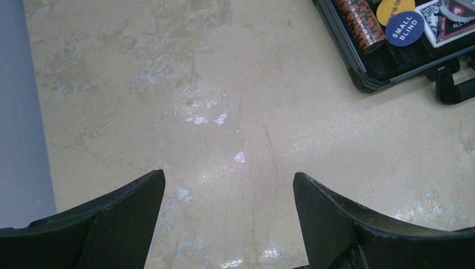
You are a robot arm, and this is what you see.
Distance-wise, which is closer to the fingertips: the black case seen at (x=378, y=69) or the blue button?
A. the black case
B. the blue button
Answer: A
